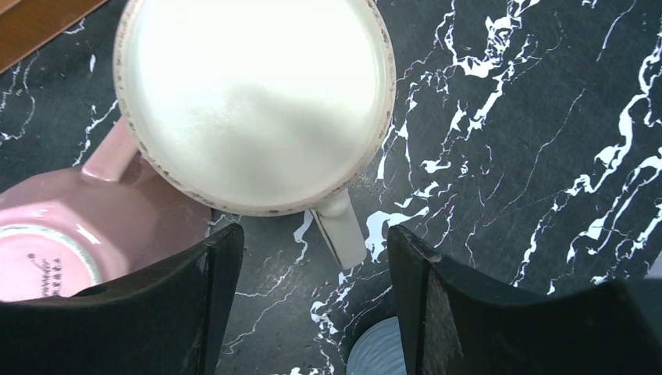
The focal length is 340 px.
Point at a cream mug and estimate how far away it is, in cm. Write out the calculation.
Pixel: (256, 78)
Opposite edges: (133, 134), (385, 134)
Size in pixels = 385 − 133 = 252 px
Physical size ≈ 9.2 cm
Distance = focal length × physical size / size in pixels = 340 × 9.2 / 252 = 12.4 cm
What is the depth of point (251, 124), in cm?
12.1
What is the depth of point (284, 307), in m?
0.253
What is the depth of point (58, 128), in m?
0.211
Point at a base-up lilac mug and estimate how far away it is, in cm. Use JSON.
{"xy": [97, 219], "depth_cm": 12.6}
